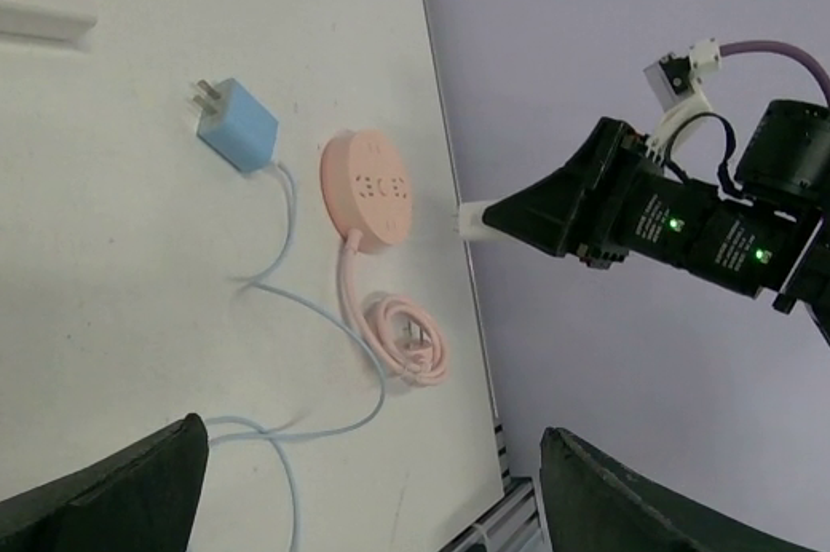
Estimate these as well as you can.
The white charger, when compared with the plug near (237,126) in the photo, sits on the left.
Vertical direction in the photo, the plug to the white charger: up.
